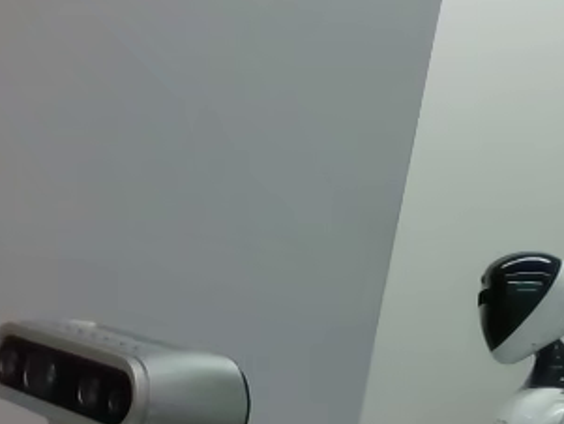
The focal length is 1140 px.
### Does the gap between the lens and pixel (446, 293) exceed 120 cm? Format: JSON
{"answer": true}

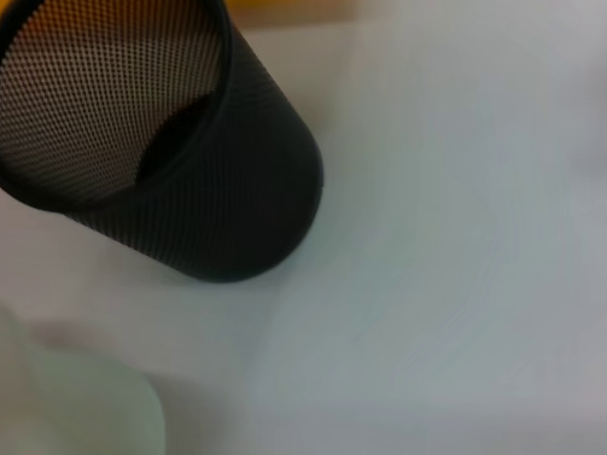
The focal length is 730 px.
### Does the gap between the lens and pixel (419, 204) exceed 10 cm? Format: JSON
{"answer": true}

